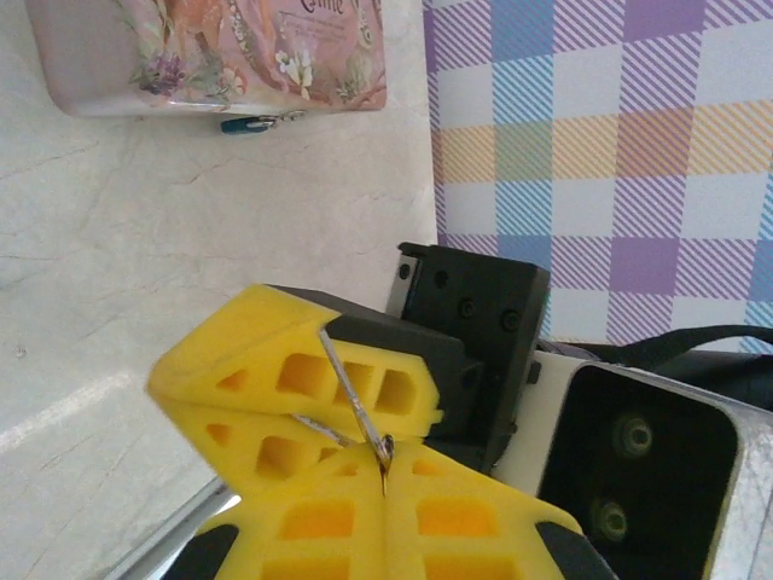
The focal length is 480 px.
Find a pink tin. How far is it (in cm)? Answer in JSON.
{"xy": [116, 57], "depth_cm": 21.7}
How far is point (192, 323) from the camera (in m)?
0.359
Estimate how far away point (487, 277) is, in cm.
13.7
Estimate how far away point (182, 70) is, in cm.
23.7
